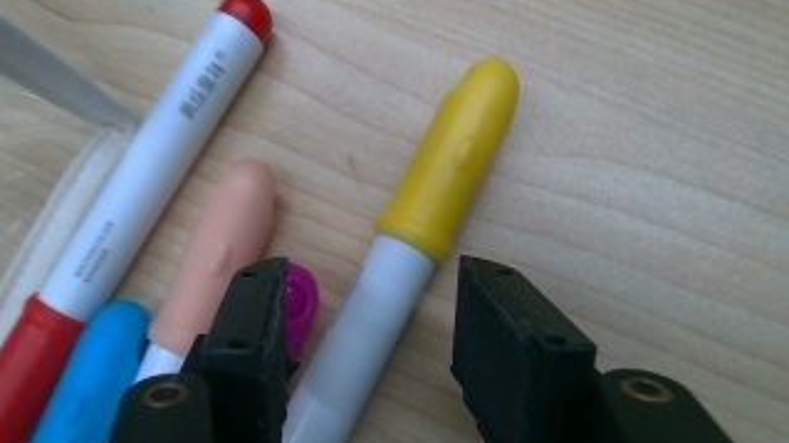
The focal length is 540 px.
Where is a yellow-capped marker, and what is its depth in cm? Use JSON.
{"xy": [451, 152], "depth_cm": 11.5}
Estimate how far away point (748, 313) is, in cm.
11.4
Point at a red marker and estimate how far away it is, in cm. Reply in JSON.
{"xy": [159, 124], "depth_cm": 12.8}
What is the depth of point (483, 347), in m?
0.084
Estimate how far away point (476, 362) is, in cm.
8.7
